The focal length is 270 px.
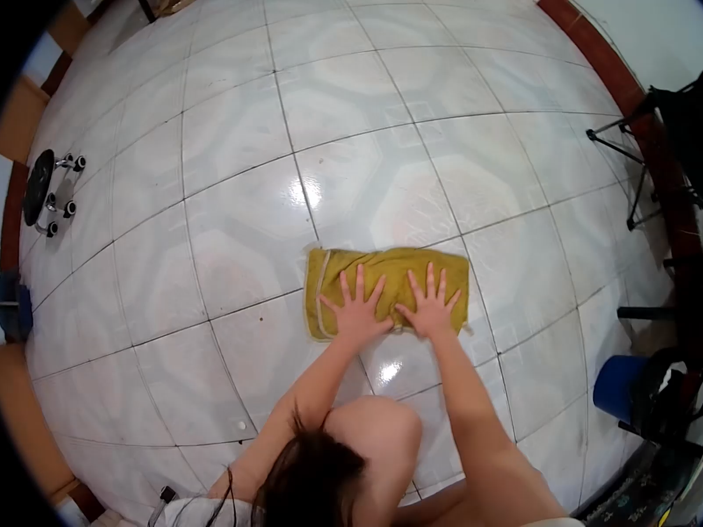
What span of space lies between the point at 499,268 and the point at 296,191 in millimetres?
493

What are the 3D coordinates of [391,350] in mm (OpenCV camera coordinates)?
(82, 186, 553)

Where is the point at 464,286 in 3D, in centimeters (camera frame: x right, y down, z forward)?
(24.3, 5.0, 55.2)

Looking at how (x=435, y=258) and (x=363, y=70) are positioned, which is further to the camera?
(x=363, y=70)

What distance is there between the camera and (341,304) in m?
0.53

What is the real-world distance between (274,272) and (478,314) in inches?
17.85

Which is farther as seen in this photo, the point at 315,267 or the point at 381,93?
the point at 381,93

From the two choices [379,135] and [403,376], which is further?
[379,135]

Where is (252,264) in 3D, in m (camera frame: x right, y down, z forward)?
(-0.215, 0.002, 0.559)

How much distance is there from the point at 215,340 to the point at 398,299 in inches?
16.64

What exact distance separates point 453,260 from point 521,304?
213 millimetres

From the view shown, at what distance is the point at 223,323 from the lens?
54.8 centimetres

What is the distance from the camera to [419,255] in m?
0.56

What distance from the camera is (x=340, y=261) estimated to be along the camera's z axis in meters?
0.55

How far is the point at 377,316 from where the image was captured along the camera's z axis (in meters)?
0.53

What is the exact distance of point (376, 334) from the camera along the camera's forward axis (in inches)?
19.70

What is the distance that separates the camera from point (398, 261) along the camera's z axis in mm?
555

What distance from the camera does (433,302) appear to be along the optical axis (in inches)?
21.12

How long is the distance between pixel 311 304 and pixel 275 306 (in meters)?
0.08

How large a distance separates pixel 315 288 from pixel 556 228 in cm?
63.9

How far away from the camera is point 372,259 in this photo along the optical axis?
550 millimetres
